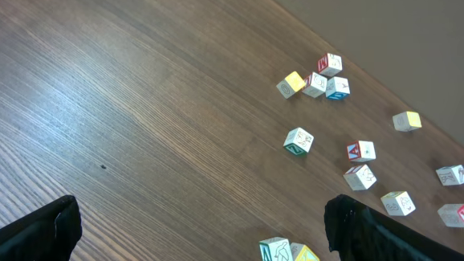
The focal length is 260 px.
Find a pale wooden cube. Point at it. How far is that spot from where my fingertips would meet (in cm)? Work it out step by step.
Where the fingertips would meet: pixel (204, 209), depth ≈ 9.5 cm
Pale wooden cube: pixel (405, 120), depth ≈ 49.5 cm
Forward = object depth - fingertip depth = 49.5 - 9.5 = 40.0 cm
Right of the fingertips ≈ 38.2 cm
Down from the fingertips ≈ -2.8 cm
Distance = √(forward² + right² + down²) = √(40.0² + 38.2² + (-2.8)²) = 55.4 cm
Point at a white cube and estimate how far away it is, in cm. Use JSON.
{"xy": [396, 201], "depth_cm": 41.7}
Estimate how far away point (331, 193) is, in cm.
42.0
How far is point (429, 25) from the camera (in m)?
0.425
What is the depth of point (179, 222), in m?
0.343
